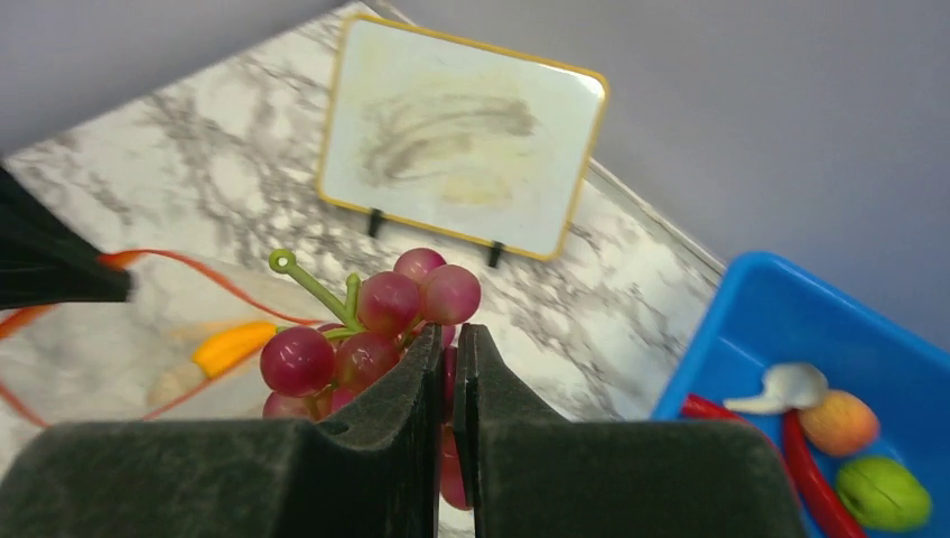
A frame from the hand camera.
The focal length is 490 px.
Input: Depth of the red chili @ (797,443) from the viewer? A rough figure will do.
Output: 49cm
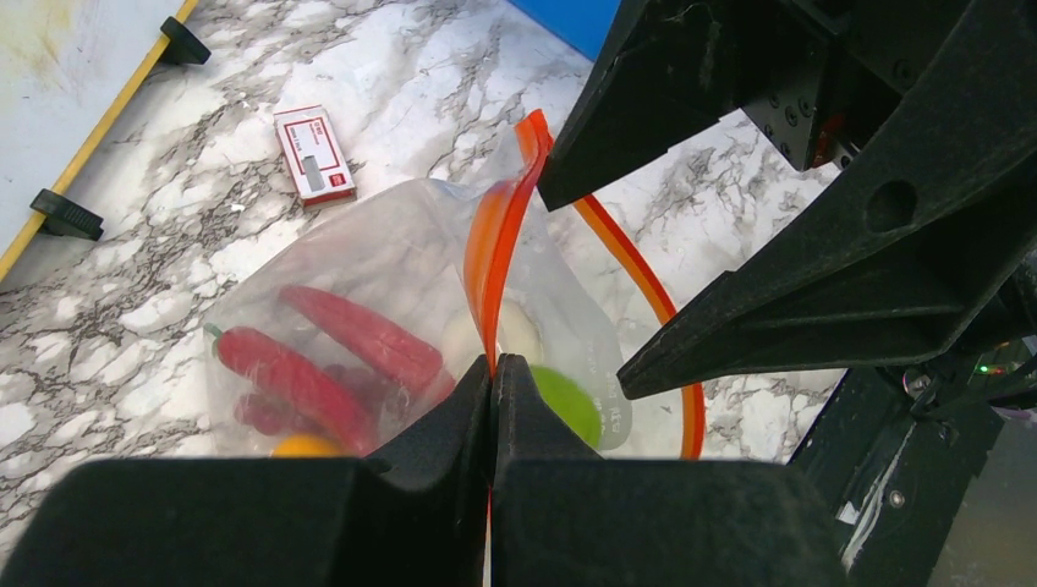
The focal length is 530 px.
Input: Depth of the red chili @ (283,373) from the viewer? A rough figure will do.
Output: 29cm
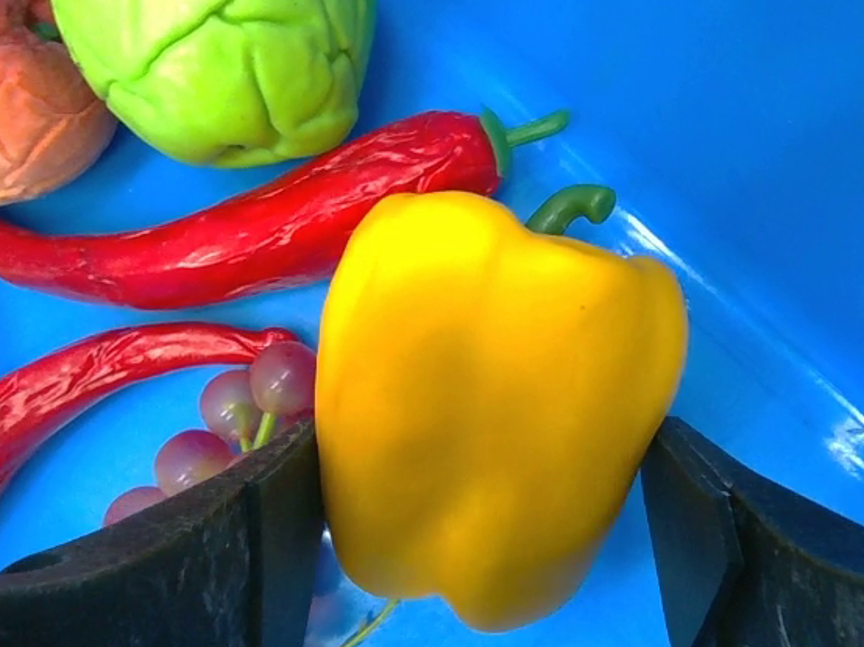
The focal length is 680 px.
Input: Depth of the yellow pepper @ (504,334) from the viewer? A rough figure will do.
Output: 10cm
